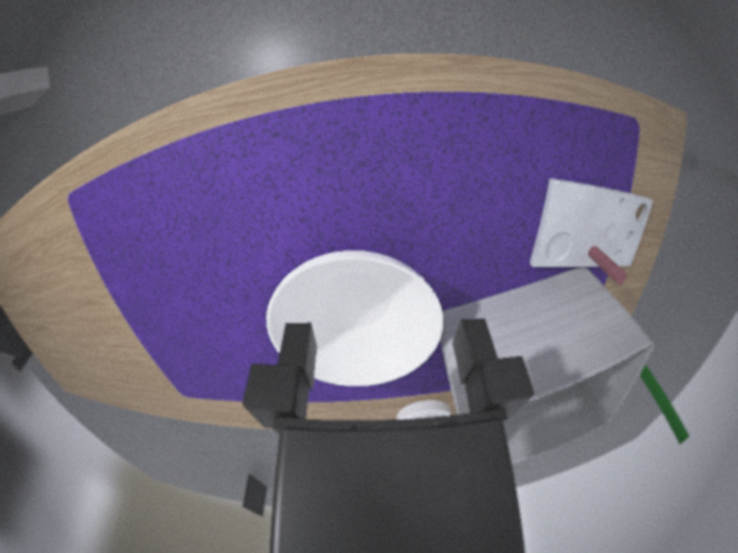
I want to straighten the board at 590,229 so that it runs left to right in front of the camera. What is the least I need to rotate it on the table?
around 1 degree
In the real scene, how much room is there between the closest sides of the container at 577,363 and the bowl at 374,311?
around 0.5 inches
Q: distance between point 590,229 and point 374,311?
around 10.2 inches
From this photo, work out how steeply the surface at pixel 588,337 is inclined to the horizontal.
around 90 degrees
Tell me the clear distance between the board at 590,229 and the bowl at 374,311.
around 4.7 inches
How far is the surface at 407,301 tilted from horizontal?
around 35 degrees
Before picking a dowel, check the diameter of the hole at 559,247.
around 1.4 inches
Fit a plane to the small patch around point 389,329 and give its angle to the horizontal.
around 33 degrees
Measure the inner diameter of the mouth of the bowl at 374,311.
around 6.2 inches
